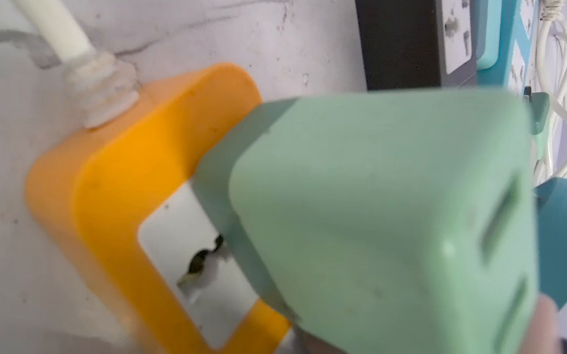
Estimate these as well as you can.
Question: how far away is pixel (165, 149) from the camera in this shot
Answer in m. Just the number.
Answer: 0.063

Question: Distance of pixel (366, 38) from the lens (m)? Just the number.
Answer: 0.170

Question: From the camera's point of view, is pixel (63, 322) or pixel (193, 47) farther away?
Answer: pixel (193, 47)

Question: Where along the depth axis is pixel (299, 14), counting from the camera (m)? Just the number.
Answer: 0.138

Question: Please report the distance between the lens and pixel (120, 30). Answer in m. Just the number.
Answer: 0.085

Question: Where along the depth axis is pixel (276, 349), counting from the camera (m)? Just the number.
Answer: 0.085

